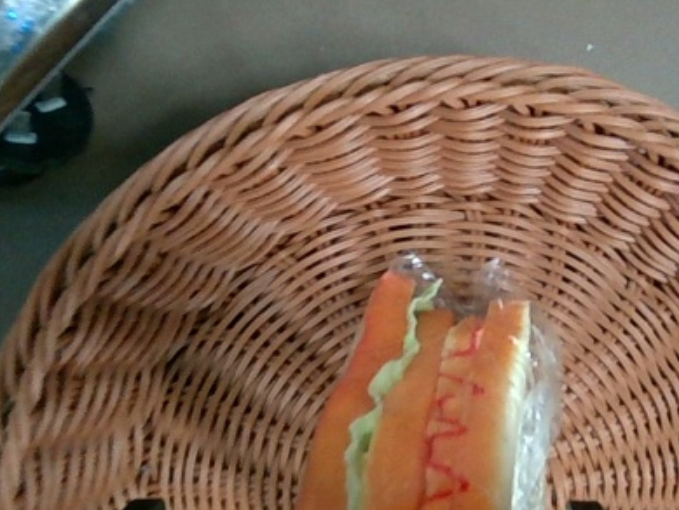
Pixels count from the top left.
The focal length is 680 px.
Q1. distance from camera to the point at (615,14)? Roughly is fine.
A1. 25 cm

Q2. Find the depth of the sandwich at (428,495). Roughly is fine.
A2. 13 cm

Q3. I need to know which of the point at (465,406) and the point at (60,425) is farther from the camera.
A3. the point at (60,425)

